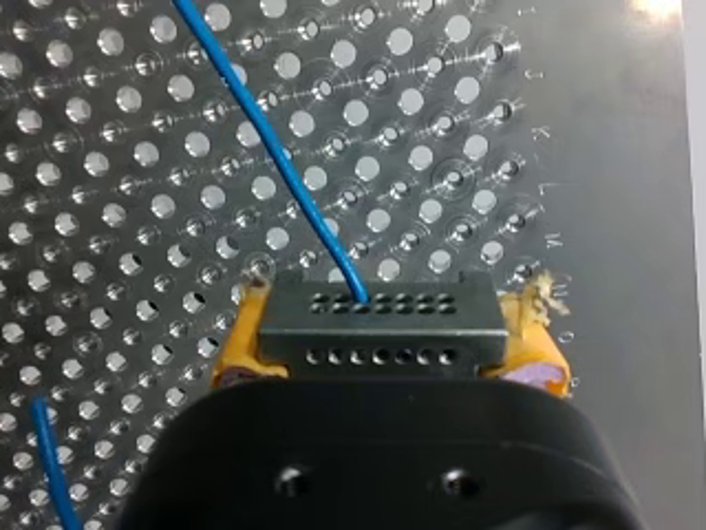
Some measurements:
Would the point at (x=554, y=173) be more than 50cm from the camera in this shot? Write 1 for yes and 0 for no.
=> 0
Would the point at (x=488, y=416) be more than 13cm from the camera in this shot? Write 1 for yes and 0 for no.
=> 0
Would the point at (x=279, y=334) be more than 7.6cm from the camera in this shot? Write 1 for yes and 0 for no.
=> 1
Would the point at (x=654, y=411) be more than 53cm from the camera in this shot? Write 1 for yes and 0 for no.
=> 0
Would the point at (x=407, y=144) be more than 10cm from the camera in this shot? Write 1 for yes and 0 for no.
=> 1
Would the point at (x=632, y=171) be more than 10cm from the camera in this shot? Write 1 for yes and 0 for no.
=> 1
